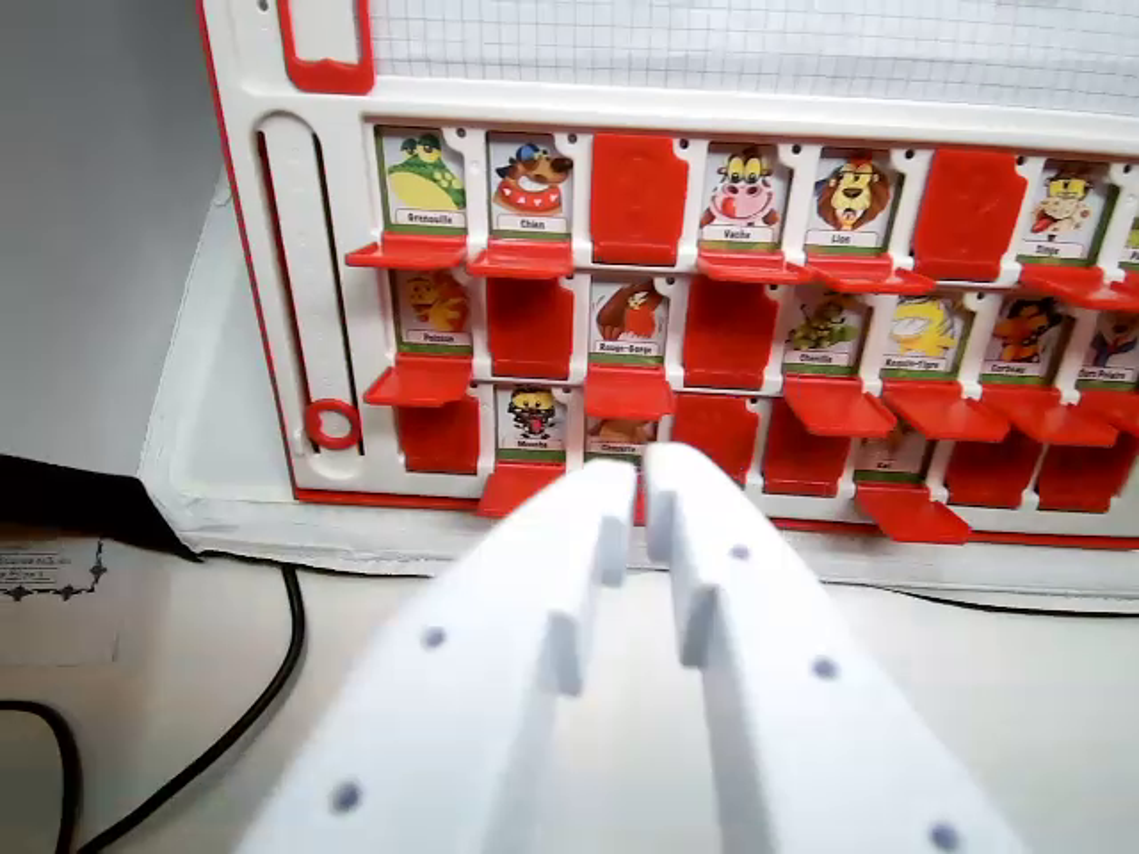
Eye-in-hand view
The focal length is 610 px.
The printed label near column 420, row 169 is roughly 2.5 centimeters across.
